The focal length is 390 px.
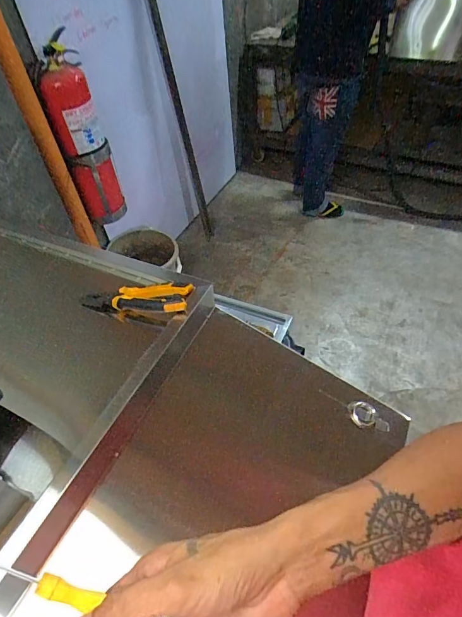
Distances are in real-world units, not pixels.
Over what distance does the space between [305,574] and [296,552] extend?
1.6cm

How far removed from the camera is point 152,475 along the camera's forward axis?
1.813ft

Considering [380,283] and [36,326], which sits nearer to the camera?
[36,326]

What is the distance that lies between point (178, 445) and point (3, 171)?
934 millimetres

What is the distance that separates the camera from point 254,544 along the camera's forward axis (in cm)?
25.7

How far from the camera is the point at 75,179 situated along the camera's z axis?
4.488ft

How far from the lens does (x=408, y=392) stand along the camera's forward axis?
1519 mm

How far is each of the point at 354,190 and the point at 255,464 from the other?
1.963 meters

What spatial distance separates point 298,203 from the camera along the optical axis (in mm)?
2425

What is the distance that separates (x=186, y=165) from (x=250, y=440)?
1.630m

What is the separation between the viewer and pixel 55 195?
1.255 metres

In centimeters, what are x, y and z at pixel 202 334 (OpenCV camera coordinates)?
(-4.2, 3.9, 57.0)

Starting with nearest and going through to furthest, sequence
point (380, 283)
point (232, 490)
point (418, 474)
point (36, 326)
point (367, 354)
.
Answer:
point (418, 474) < point (232, 490) < point (36, 326) < point (367, 354) < point (380, 283)

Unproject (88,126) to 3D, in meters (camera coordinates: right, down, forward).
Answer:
(-0.467, -0.595, 1.276)

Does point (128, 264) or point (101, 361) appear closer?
point (128, 264)

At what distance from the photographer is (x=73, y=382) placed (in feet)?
3.303

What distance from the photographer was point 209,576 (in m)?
0.237

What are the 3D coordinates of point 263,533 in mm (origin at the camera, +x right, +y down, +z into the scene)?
(23, 155, 266)

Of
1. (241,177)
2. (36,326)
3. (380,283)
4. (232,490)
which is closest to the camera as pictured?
(232,490)

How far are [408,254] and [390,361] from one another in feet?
2.165

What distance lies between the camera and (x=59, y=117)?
47.47 inches

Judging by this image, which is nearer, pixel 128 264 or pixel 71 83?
pixel 128 264

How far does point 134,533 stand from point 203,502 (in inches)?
3.94
